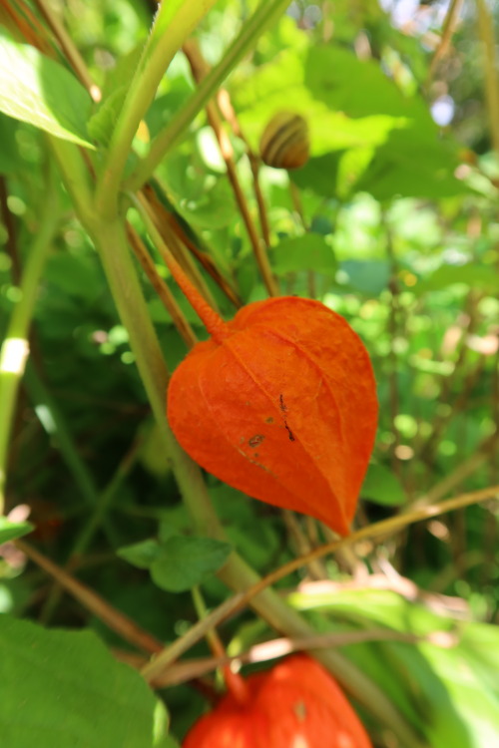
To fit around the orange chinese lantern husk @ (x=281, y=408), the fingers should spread 4.9 cm.
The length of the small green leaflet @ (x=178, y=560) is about 2.8 cm.
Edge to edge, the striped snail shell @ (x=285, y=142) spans 1.6 cm.
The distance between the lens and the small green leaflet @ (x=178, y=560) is 24.7 cm.
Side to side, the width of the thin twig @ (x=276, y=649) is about 0.4 cm.
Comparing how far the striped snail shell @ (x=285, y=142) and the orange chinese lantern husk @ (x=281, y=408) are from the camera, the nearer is the orange chinese lantern husk.
